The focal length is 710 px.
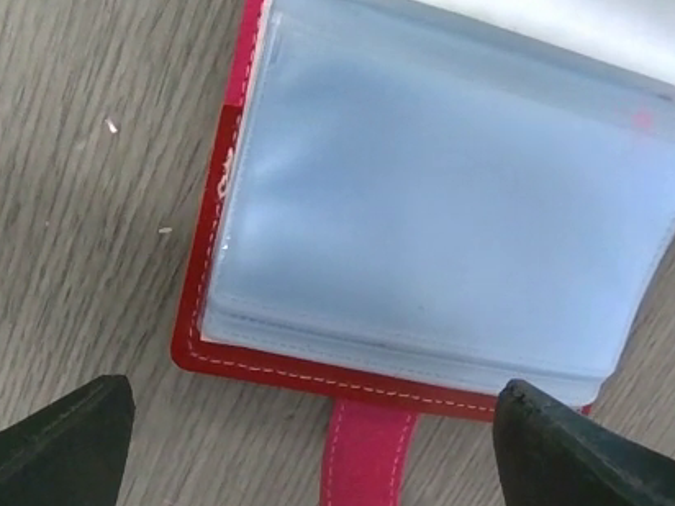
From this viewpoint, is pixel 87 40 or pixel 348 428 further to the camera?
pixel 348 428

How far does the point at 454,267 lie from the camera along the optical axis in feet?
0.490

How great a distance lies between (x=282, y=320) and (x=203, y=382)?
3.0cm

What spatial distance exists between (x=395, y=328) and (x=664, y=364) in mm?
76

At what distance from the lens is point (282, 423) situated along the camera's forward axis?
0.170m

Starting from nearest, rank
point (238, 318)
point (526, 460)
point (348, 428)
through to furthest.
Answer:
point (526, 460), point (238, 318), point (348, 428)

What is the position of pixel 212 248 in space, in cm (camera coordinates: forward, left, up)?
(14.2, 2.5, 0.1)

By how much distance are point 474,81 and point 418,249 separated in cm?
3.4

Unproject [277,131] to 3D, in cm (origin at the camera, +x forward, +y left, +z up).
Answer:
(13.5, 1.1, 2.2)

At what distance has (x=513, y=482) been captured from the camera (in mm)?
132

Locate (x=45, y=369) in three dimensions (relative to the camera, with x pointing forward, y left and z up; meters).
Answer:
(0.157, 0.066, -0.026)

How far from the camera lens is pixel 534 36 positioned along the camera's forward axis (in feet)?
0.450

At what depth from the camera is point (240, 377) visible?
15.3cm

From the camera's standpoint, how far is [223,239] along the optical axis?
14.0 centimetres

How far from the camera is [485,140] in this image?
14.1cm

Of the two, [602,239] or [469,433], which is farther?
[469,433]

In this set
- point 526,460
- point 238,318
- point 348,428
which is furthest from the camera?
point 348,428

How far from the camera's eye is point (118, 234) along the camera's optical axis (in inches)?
5.85

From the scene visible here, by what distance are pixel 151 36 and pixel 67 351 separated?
0.231 ft

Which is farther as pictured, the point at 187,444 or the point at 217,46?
the point at 187,444

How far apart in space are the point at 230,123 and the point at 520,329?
0.076 metres

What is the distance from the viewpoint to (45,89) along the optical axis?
0.137 meters

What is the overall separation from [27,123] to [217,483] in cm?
9.5
